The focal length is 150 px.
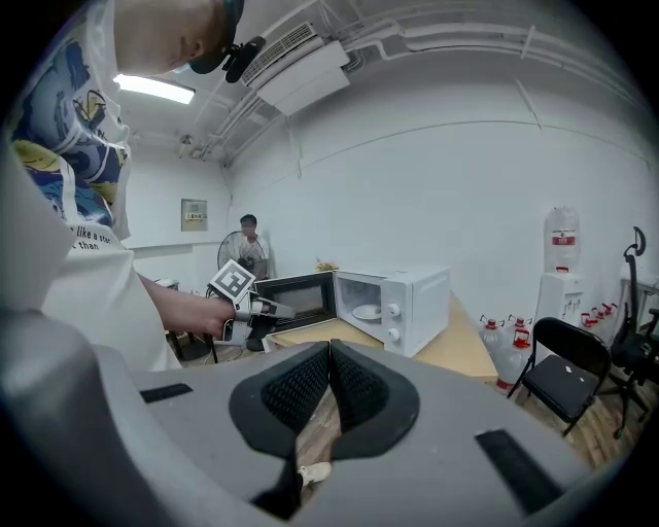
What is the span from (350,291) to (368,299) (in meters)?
0.110

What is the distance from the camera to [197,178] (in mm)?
2017

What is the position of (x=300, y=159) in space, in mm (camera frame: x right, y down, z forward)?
(-371, -1266, 1689)

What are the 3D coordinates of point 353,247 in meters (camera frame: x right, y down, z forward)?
(0.217, -0.135, 1.437)

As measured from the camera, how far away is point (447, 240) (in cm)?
101.9

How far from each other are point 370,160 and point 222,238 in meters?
2.636

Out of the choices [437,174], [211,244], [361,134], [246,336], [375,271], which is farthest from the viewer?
[211,244]

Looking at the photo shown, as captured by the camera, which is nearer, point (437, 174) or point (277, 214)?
point (437, 174)

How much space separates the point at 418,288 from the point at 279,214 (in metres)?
1.899

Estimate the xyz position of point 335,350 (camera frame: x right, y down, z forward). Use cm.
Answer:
(0.3, 6.1, 9.8)

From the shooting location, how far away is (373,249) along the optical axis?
52.85 inches

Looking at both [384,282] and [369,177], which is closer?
[384,282]

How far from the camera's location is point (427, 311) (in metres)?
0.410

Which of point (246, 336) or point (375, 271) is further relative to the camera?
point (375, 271)

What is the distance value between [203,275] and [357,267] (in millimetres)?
2462

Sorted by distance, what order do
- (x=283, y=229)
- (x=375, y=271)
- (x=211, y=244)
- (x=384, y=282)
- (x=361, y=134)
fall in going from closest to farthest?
(x=384, y=282) → (x=375, y=271) → (x=361, y=134) → (x=283, y=229) → (x=211, y=244)

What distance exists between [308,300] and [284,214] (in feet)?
4.858

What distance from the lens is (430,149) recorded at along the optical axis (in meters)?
1.008

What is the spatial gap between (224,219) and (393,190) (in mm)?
2793

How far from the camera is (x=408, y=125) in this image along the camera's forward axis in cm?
106.3

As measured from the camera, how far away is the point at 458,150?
0.890 m

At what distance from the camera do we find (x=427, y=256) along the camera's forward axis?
1109 mm

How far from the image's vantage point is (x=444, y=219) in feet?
3.350
